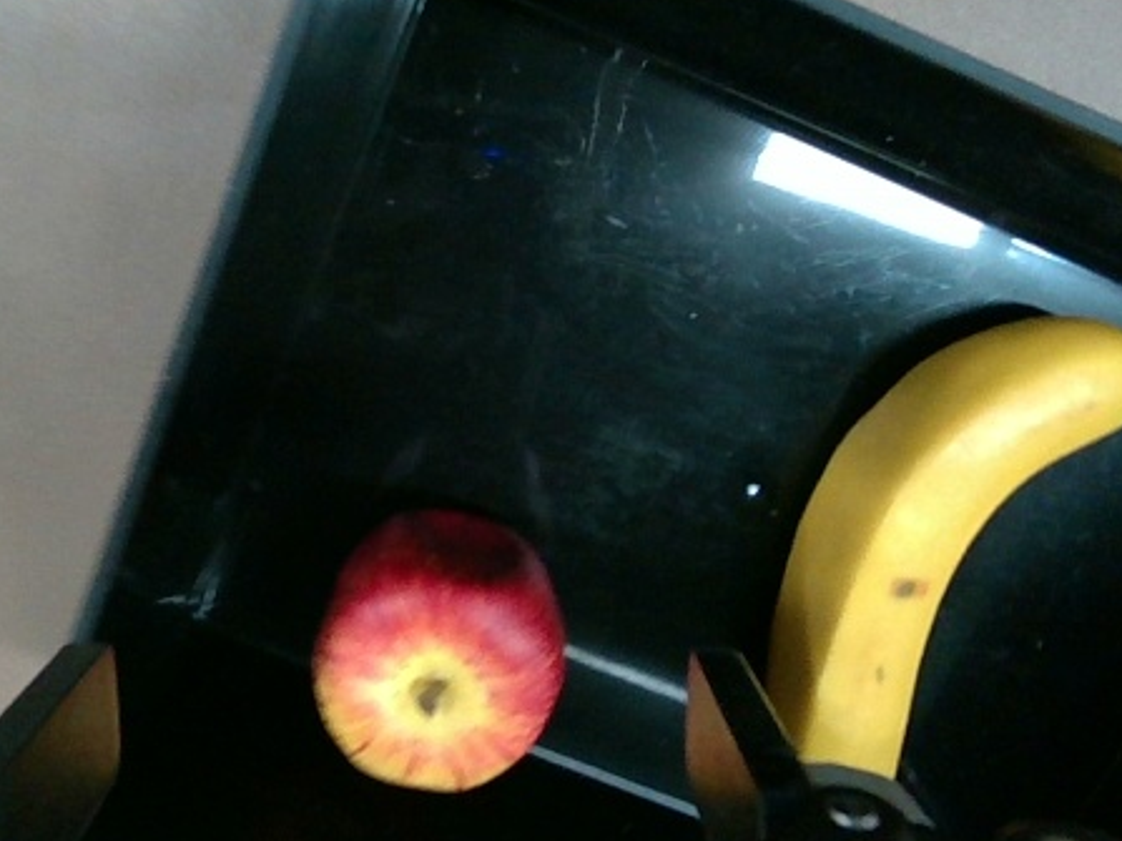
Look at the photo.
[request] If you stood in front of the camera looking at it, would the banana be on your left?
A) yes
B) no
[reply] A
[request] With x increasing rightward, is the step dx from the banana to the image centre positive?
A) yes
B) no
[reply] B
